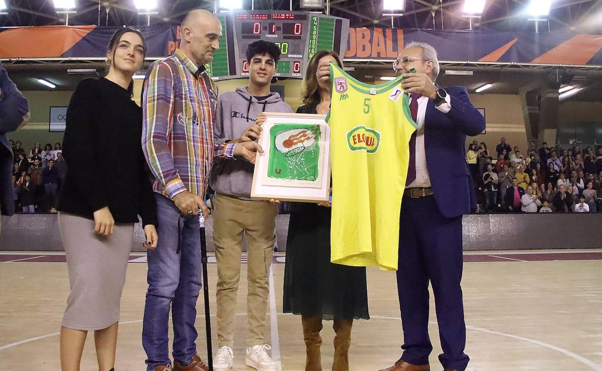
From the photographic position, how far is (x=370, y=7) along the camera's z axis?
1438 cm

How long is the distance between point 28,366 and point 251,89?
1.99 m

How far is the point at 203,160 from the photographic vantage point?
2.36 m

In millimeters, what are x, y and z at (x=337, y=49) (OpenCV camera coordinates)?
(635, -2337, 8023)

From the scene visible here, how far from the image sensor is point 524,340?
3150mm

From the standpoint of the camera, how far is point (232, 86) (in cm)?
1342

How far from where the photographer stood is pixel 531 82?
1606 cm

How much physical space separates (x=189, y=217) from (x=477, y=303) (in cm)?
323

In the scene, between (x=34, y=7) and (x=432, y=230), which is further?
(x=34, y=7)

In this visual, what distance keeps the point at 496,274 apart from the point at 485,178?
586 cm

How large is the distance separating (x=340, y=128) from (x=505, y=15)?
1426 centimetres

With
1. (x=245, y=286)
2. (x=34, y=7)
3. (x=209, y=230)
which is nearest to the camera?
(x=245, y=286)

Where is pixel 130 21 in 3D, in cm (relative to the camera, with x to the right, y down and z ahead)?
(-544, -524, 1491)

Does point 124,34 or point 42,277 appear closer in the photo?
point 124,34

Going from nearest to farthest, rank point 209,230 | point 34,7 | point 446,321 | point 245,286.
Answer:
point 446,321
point 245,286
point 209,230
point 34,7

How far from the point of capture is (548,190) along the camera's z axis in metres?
11.4

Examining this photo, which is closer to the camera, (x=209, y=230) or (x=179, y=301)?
(x=179, y=301)

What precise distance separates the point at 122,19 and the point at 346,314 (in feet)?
48.6

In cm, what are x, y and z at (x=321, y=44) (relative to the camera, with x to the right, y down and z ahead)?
(34, -241, 795)

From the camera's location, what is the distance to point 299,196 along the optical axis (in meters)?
2.37

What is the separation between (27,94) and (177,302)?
17.5 metres

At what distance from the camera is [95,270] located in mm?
1887

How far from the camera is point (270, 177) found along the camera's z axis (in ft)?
8.14
